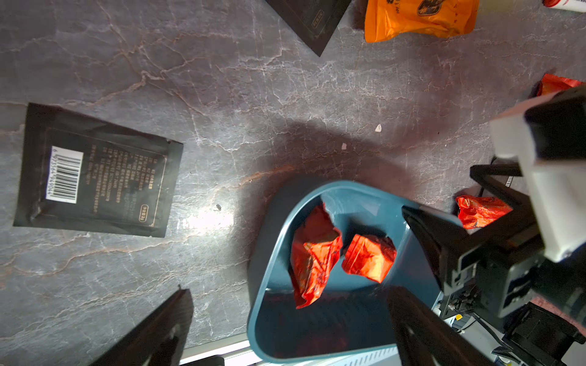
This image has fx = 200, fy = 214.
Q: Estimate the real-world distance between the surface at [435, 238] and the box seen at [263, 268]. In m, please. Format: JSON
A: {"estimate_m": 0.154}
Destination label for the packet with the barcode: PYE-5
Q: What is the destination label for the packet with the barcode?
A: PYE-5
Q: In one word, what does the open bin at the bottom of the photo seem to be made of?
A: Plastic
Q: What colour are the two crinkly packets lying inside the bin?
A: The two packets inside the bin are red-orange.
Q: From the camera, how far is the surface at [207, 266]? In m, please. Format: JSON
A: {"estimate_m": 0.203}
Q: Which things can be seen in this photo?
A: Open bin, shiny wrapped packets, flat black packets, robot gripper parts
Q: please estimate depth for the surface at [370, 313]
In m, please. Format: JSON
A: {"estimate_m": 0.263}
Q: Now determine: the surface at [245, 175] or the box seen at [263, 268], which is farther from the camera? Format: JSON
A: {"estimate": "surface at [245, 175]"}
